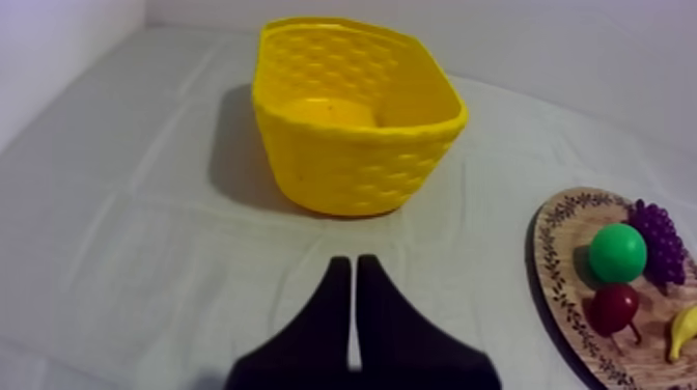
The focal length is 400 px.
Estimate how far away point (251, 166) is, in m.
0.418
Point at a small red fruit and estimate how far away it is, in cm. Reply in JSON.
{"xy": [615, 308], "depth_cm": 30.3}
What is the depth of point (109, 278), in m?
0.287
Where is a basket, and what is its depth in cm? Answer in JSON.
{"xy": [359, 156], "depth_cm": 31.0}
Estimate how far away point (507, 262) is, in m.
0.378
